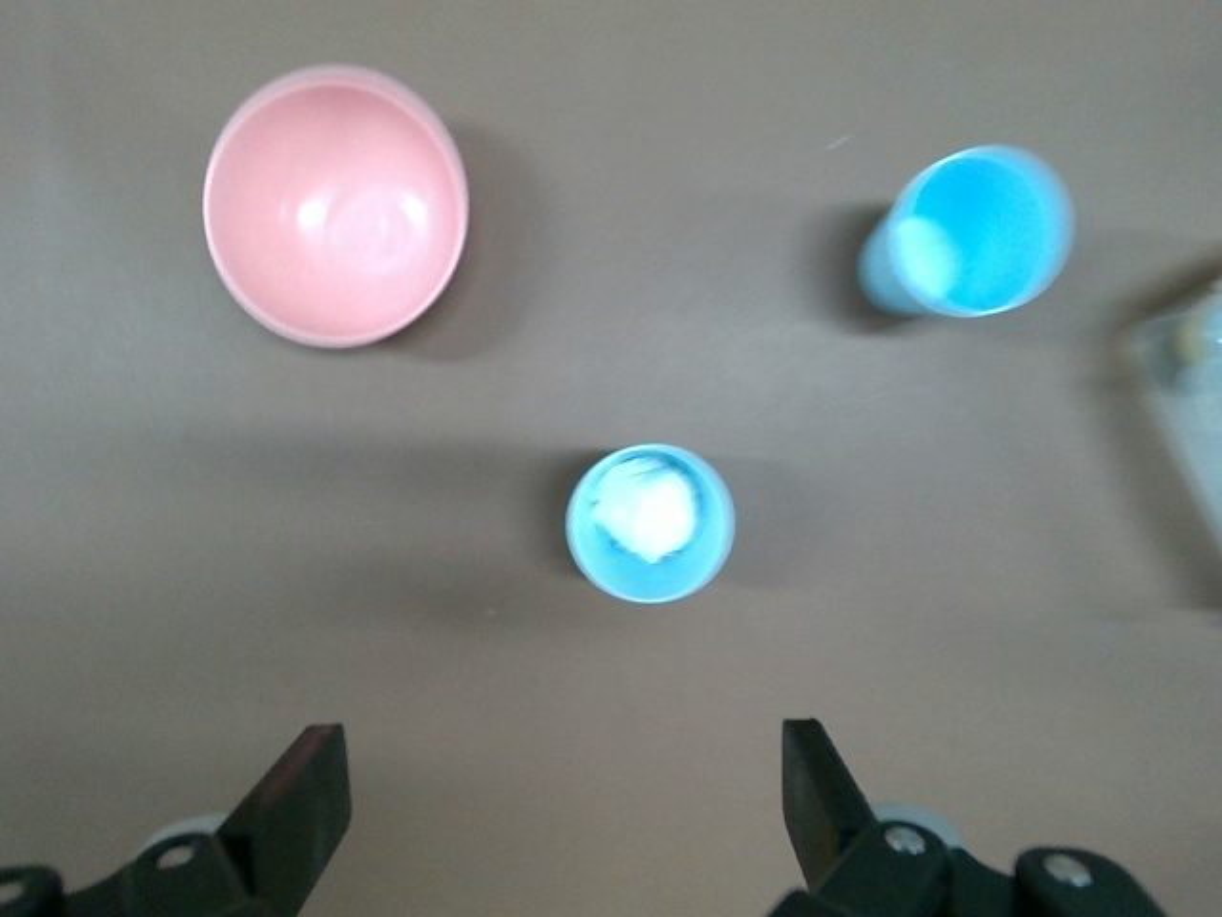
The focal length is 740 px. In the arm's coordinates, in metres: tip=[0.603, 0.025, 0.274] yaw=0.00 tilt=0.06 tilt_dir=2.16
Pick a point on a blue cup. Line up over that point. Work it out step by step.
Blue cup: at (652, 511)
Spot straight below the gripper: (607, 544)
Error right in the picture: about 0.024 m
Error up in the picture: about 0.017 m
Picture right, in the arm's axes = (cos(yaw), sin(yaw)) = (cos(0.00), sin(0.00)) = (1.000, 0.000)
Picture up, in the arm's axes = (-sin(yaw), cos(yaw)) = (0.000, 1.000)
Move = error right * picture right + error up * picture up = 0.024 * (1.000, 0.000) + 0.017 * (0.000, 1.000) = (0.024, 0.017) m
Goal = tip + move = (0.603, 0.025) + (0.024, 0.017) = (0.627, 0.042) m
Length of the move = sqrt(0.024^2 + 0.017^2) = 0.029 m
Lined up before moving (within 0.02 m)? 0.029 >= 0.02, so no
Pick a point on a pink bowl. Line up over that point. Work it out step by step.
Pink bowl: at (337, 182)
Spot straight below the gripper: (607, 544)
Error right in the picture: about -0.147 m
Error up in the picture: about 0.200 m
Picture right, in the arm's axes = (cos(yaw), sin(yaw)) = (cos(0.00), sin(0.00)) = (1.000, 0.000)
Picture up, in the arm's axes = (-sin(yaw), cos(yaw)) = (0.000, 1.000)
Move = error right * picture right + error up * picture up = -0.147 * (1.000, 0.000) + 0.200 * (0.000, 1.000) = (-0.147, 0.200) m
Goal = tip + move = (0.603, 0.025) + (-0.147, 0.200) = (0.456, 0.225) m
Length of the move = sqrt((-0.147)^2 + 0.200^2) = 0.248 m
Lined up before moving (within 0.02 m)? 0.248 >= 0.02, so no
